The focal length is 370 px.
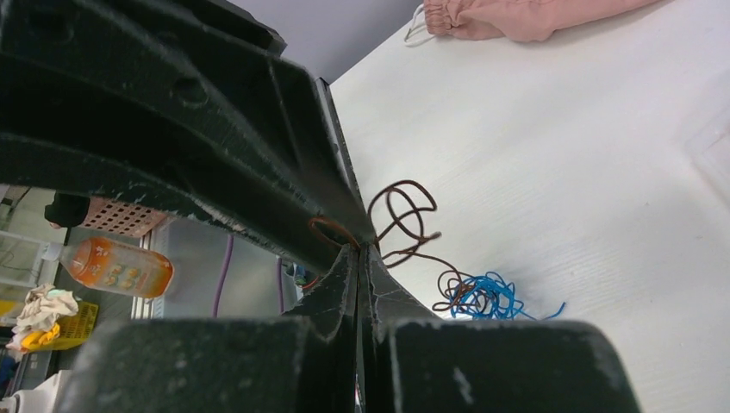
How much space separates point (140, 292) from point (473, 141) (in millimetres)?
645

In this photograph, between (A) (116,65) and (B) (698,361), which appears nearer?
(A) (116,65)

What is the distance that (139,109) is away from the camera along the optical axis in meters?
0.130

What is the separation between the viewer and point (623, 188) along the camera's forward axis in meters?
0.340

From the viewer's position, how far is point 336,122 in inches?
24.35

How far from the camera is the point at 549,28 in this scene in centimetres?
41.5

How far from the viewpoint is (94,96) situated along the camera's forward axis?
118mm

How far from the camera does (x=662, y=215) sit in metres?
0.316

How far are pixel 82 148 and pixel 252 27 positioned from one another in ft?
0.252

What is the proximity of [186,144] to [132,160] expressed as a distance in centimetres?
2.4

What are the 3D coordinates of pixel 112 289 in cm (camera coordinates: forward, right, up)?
(65.5, -45.0, -14.8)

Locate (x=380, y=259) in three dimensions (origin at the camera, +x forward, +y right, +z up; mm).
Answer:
(123, 5, -18)

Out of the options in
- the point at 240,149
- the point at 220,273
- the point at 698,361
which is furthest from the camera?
the point at 220,273

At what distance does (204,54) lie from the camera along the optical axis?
4.87 inches

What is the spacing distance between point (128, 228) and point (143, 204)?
0.827 m

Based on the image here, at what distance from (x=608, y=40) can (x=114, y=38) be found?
466 millimetres

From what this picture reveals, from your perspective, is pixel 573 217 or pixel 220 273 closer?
pixel 573 217

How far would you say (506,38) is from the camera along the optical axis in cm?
47.8

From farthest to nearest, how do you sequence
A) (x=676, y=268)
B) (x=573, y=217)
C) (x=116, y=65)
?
(x=573, y=217), (x=676, y=268), (x=116, y=65)

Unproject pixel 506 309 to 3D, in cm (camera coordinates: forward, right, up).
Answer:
(35.8, 13.6, -9.9)

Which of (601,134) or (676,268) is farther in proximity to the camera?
(601,134)

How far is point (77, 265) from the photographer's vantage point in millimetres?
603

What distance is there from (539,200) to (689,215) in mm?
116
